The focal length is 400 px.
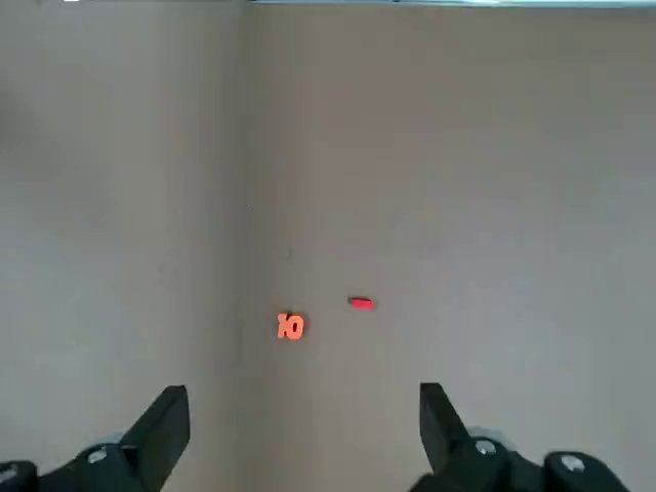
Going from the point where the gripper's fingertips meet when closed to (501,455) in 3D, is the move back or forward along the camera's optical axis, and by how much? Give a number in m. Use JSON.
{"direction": "back", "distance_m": 0.063}

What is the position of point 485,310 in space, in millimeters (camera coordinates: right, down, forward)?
(245, 98, 622)

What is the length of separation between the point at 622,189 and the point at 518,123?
197mm

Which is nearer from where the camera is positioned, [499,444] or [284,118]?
[499,444]

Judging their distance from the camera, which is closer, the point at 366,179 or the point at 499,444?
the point at 499,444

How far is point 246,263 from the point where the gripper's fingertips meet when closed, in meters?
0.465

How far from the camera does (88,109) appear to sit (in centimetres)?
58.1

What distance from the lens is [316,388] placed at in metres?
0.618

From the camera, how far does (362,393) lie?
24.46 inches

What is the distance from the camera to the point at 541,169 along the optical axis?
608 mm

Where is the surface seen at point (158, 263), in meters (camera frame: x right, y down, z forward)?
(-0.258, 0.024, 0.598)

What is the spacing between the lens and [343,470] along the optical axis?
0.625 meters

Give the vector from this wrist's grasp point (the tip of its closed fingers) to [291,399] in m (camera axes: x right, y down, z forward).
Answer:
(-0.050, 0.181, 0.461)

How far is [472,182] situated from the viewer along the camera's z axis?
1.995ft

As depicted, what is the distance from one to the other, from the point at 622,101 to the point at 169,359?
31.40 inches

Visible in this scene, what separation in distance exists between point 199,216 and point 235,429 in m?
0.334

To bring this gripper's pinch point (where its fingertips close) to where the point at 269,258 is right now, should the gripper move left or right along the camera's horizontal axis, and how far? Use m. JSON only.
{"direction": "left", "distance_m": 0.083}

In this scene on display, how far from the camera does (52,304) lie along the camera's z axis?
1.942ft

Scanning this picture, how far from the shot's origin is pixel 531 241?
2.021 ft

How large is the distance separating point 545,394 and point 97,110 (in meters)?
0.818

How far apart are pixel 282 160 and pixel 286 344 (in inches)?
11.11

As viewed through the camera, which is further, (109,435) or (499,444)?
(109,435)

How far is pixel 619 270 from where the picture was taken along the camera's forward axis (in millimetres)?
625

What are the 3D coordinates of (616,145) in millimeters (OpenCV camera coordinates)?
(444, -159, 609)

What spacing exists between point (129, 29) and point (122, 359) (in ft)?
1.614
